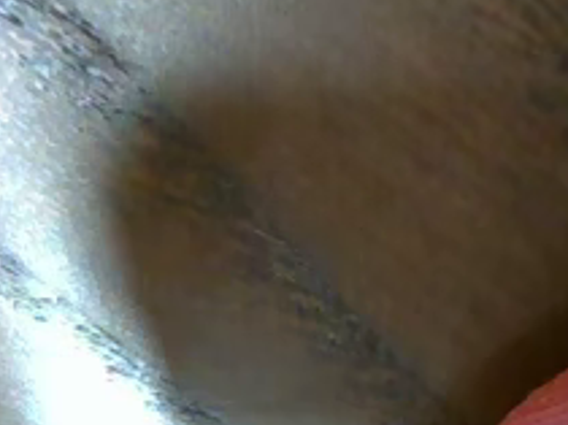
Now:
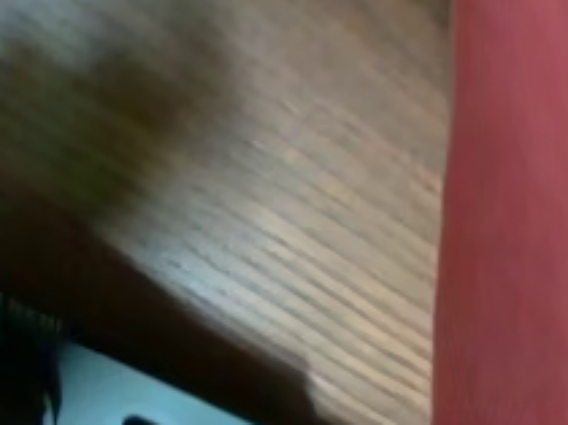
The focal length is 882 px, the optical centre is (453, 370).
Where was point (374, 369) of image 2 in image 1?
out of view
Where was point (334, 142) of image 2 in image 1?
out of view
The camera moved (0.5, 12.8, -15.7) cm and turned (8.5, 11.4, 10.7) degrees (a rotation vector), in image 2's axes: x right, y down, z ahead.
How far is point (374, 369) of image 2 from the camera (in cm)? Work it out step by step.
Same point in image 1: out of view, so can't triangulate
Estimated depth ≈ 28.2 cm
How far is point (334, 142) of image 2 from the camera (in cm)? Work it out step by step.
Same point in image 1: out of view, so can't triangulate
Estimated depth ≈ 24.9 cm
